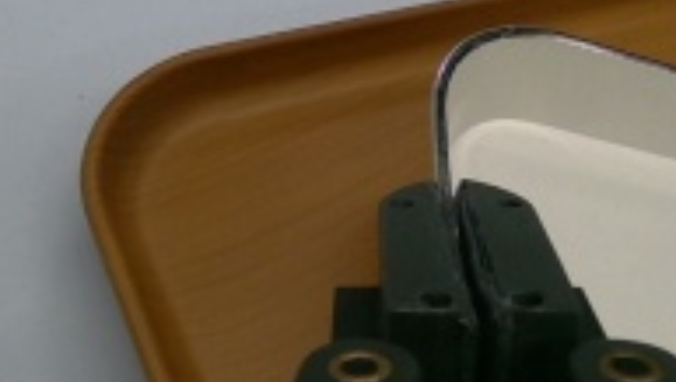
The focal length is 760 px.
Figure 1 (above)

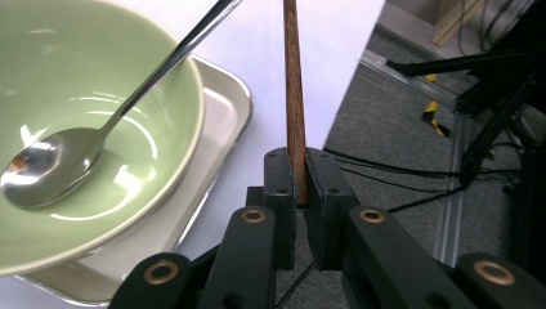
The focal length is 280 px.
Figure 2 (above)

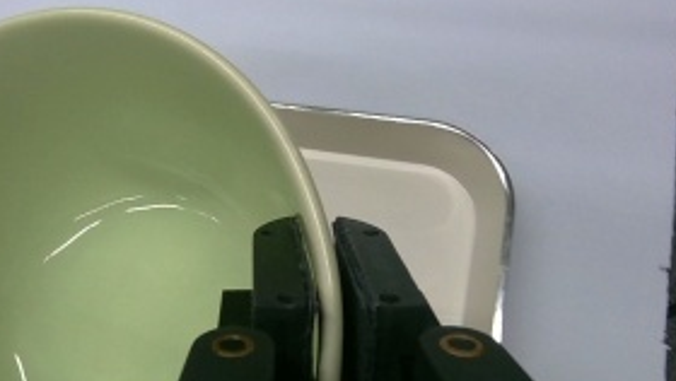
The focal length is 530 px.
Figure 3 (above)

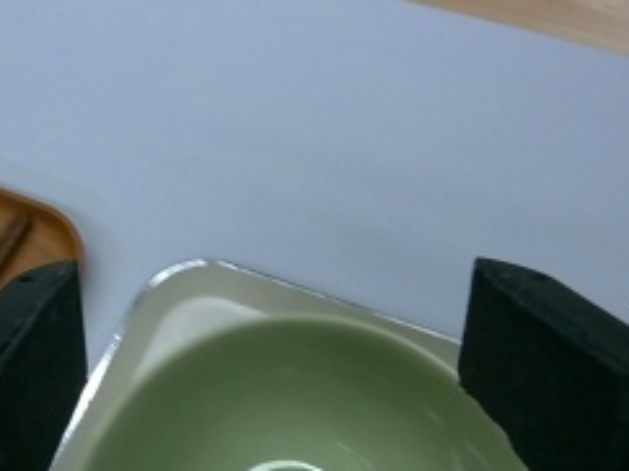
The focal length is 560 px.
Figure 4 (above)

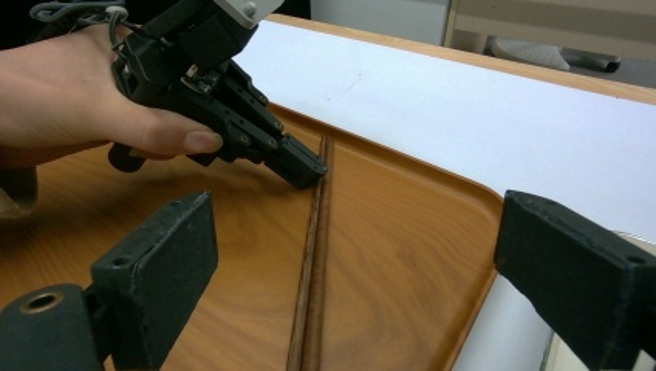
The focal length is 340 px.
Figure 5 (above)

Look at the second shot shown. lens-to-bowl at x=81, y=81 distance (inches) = 6.1
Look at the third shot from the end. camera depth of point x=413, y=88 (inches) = 8.4
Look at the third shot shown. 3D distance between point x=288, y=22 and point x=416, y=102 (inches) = 2.7
